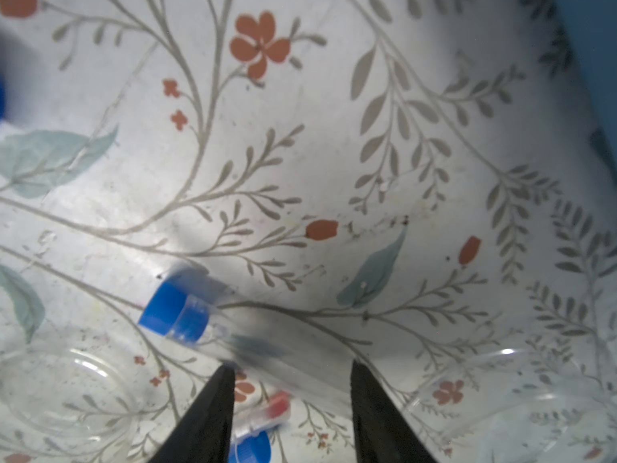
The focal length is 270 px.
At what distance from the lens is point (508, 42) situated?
6.9cm

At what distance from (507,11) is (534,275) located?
0.08 meters

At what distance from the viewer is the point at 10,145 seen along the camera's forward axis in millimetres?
62

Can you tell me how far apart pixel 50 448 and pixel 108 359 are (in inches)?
2.09

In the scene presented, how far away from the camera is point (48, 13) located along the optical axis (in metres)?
0.05

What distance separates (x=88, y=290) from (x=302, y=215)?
0.228 feet

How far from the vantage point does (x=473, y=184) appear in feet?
0.27

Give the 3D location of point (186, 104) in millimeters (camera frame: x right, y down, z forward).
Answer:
(-30, -29, 64)

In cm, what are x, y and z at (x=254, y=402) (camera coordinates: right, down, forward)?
(-2.2, 6.4, 10.8)

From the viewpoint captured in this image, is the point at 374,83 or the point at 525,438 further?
the point at 525,438

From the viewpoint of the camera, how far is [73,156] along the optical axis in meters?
0.07

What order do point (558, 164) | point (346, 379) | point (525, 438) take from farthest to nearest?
point (525, 438), point (346, 379), point (558, 164)

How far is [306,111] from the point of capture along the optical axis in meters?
0.07

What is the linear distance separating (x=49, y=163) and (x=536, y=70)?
128mm

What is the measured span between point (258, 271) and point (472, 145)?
7.1 centimetres

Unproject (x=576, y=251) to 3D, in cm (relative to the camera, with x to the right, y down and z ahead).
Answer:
(9.2, 0.6, 9.9)

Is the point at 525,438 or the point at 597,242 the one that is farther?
the point at 525,438

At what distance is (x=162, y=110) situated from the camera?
0.211 feet

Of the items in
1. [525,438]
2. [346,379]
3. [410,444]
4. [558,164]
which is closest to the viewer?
[410,444]

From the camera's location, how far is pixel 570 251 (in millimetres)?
98

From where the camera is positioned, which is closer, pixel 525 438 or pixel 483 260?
pixel 483 260

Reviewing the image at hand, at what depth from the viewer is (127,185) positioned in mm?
70

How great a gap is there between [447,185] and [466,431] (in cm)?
11.6
